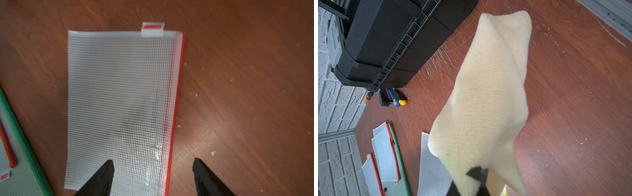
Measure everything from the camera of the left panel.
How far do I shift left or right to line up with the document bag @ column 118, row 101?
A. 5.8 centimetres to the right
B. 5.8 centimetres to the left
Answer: B
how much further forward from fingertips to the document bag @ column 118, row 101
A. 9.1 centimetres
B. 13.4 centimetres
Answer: A
